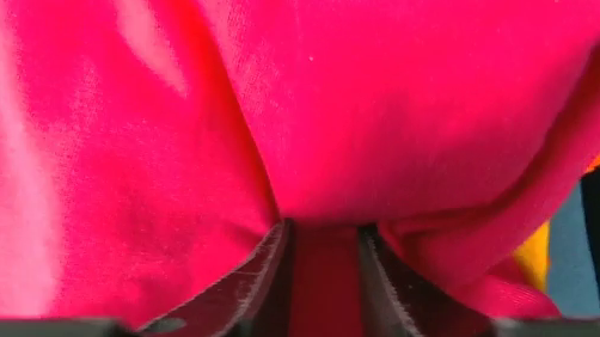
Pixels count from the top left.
Operator: In which direction and by how much should the end effector translate sideways to align with the red cloth at x=193, y=65 in centimetres?
Robot: Maybe 3.6 centimetres to the left.
Operator: Along the approach direction, how far is the red cloth at x=193, y=65 past the fingertips in centimetres?
Robot: The red cloth at x=193, y=65 is 2.5 centimetres ahead.
